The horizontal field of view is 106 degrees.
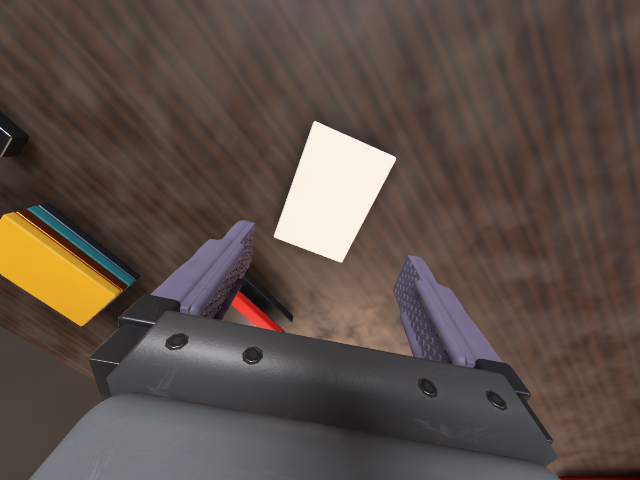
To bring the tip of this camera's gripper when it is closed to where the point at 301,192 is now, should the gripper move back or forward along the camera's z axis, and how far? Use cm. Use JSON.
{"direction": "forward", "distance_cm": 7.8}

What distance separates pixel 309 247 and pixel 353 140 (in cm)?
11.4

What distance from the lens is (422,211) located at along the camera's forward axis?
24.3 cm

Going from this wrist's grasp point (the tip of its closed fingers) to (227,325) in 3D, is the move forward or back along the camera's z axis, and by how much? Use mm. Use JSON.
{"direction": "back", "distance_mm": 90}

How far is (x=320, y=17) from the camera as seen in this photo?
181 mm

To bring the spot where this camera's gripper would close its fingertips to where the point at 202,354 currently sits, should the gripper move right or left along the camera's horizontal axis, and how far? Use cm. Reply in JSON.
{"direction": "left", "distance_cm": 3.2}

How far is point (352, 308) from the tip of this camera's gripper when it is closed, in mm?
172

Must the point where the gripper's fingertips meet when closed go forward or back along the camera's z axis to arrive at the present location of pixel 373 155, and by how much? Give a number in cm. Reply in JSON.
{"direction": "forward", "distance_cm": 6.0}

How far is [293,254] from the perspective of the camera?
0.897 ft

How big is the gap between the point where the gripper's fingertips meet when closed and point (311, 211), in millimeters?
96

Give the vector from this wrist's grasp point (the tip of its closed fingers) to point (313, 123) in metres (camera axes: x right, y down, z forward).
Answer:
(-0.010, -0.111, 0.051)

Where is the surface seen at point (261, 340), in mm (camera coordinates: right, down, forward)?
(-15, 25, 61)

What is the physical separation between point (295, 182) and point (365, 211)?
0.073 meters

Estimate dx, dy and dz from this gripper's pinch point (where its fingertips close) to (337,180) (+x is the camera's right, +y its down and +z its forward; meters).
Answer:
(0.011, -0.067, 0.071)

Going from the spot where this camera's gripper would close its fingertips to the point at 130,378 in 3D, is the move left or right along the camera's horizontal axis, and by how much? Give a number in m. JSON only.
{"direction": "left", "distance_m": 0.042}

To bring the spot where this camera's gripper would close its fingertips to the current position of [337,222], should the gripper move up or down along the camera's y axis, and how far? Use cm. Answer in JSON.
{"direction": "up", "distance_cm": 2.9}

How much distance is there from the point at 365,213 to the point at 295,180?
75 mm

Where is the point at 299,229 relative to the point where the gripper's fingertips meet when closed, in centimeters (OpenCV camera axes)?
(-2.6, -2.2, 9.5)

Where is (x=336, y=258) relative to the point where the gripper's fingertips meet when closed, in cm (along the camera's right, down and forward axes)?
(1.3, 0.9, 10.8)

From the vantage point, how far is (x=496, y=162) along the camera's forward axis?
21.9 centimetres
